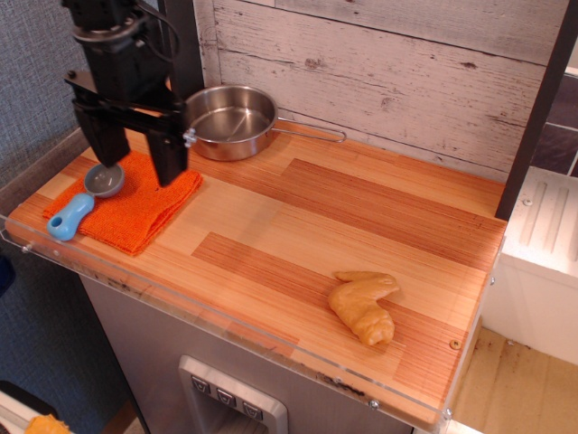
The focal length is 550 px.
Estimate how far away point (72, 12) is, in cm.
32.5
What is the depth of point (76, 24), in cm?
33.0
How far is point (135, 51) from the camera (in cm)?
35.1
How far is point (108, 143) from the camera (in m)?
0.411
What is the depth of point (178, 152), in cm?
39.3
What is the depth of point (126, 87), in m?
0.354
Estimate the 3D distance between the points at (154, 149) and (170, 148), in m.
0.010
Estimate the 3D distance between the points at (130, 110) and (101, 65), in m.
0.043
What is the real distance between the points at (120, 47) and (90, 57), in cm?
2.4
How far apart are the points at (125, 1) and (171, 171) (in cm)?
11.6
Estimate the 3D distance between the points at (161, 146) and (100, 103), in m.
0.069
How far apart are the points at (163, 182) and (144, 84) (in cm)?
6.7
